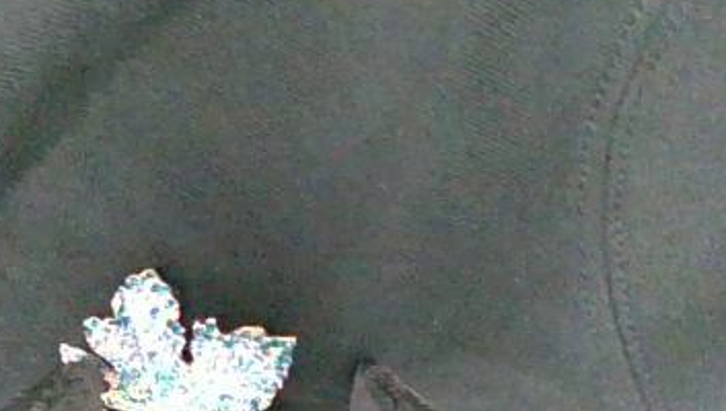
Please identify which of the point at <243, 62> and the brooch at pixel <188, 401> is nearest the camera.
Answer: The point at <243, 62>
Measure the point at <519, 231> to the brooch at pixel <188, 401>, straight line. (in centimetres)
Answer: About 5.9 centimeters
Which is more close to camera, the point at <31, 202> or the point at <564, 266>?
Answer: The point at <31, 202>
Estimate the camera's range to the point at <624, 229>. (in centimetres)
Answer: About 14.4 centimeters
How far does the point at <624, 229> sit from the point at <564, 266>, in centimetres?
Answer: About 1.0 centimeters
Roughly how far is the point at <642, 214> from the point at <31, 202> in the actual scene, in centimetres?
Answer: About 9.2 centimeters
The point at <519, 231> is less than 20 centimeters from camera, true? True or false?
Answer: True
